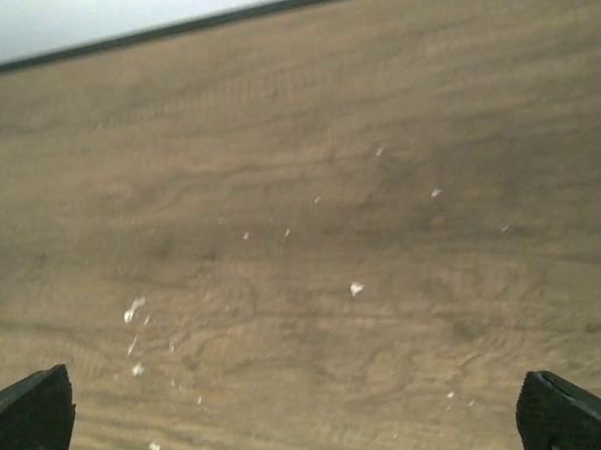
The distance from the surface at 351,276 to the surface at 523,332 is 11.0 centimetres.
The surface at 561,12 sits 34.2 centimetres from the camera.
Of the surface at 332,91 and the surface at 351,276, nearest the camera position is the surface at 351,276.
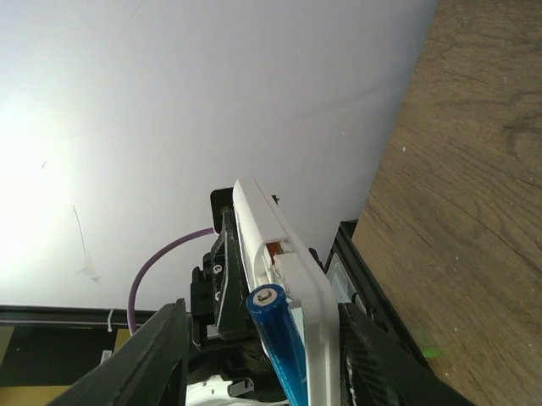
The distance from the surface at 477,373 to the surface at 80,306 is 72.7 centimetres.
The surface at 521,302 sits 29.9 centimetres from the camera.
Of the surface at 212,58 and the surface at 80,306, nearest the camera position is the surface at 212,58.
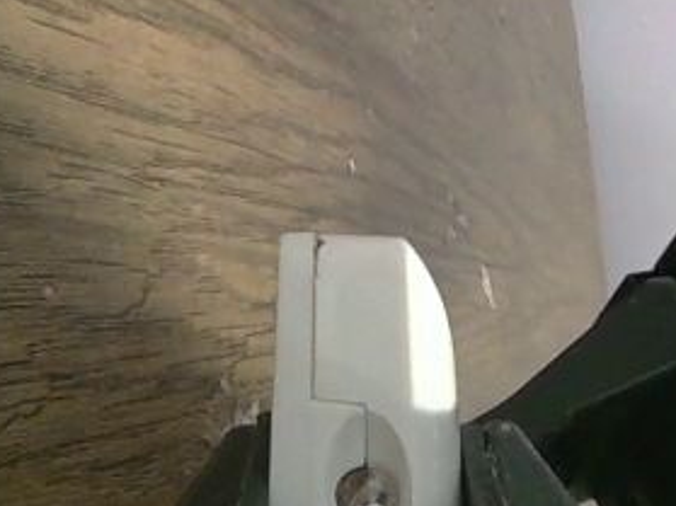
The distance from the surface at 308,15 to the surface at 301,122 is 2.8 centimetres.
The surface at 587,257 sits 66.0 centimetres from the camera.
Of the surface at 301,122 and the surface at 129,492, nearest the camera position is the surface at 129,492.
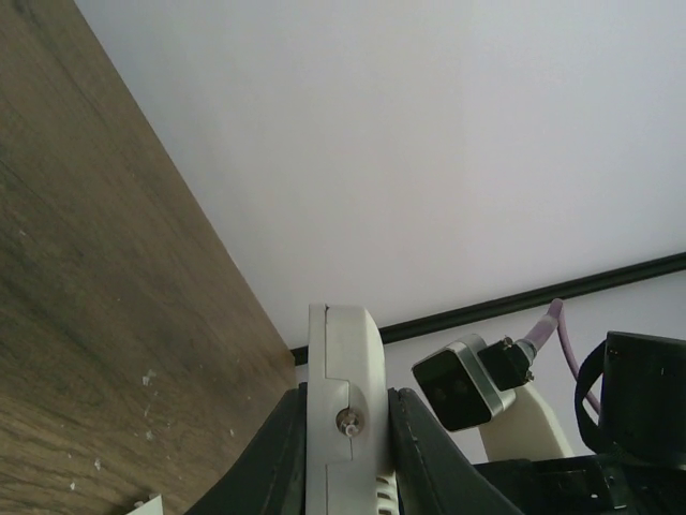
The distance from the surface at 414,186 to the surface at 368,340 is 60.6 centimetres.
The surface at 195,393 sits 43.1 centimetres from the camera.
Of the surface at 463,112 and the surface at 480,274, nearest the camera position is the surface at 463,112.
